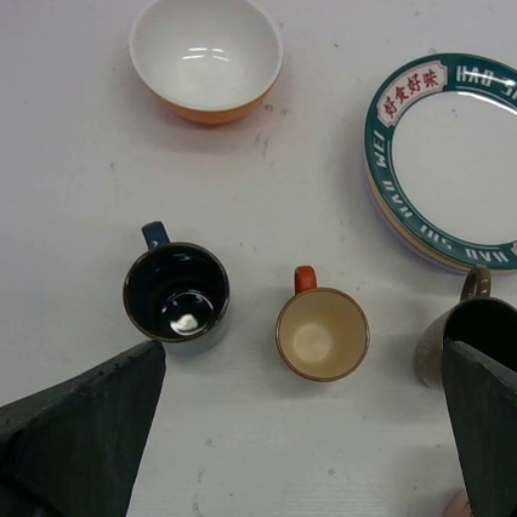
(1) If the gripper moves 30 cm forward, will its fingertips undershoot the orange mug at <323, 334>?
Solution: no
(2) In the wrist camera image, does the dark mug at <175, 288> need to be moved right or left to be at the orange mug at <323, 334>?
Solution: right
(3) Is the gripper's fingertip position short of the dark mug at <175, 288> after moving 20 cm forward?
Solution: no
